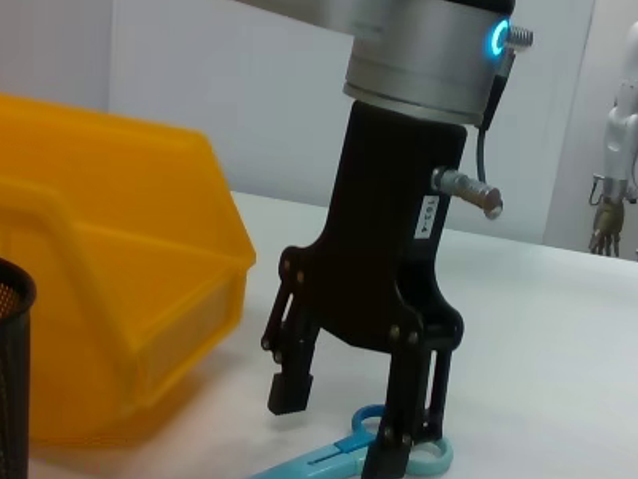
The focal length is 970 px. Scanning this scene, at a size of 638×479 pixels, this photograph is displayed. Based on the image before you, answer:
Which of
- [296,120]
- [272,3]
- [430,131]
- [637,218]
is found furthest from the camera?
[637,218]

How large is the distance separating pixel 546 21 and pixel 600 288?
21.9cm

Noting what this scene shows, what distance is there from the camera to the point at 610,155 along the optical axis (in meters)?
2.406

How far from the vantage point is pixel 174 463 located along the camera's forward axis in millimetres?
422

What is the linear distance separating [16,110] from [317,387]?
8.53 inches

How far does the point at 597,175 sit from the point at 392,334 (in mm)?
2229

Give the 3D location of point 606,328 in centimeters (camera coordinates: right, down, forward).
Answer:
(19.1, 5.9, 64.1)

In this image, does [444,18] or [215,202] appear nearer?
[444,18]

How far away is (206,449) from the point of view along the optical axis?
0.437 meters

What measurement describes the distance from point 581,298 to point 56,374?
0.416 metres

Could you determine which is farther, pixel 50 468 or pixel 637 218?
pixel 637 218

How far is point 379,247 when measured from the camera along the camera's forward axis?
36.1 cm

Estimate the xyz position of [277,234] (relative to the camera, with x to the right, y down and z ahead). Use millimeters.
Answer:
(-32, -4, 748)

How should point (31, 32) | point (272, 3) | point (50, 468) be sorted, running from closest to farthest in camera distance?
1. point (272, 3)
2. point (50, 468)
3. point (31, 32)

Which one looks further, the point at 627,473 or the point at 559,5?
the point at 559,5

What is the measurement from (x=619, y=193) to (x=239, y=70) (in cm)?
179.7

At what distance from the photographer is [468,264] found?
0.732 m

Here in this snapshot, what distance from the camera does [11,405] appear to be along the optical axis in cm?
31.2

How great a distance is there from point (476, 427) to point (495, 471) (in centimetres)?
4.1

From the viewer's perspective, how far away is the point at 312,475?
0.413 meters

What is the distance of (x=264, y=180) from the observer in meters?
0.861

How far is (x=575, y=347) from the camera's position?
604 mm

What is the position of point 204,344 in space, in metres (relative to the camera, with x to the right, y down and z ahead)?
(-0.055, 0.051, 0.468)
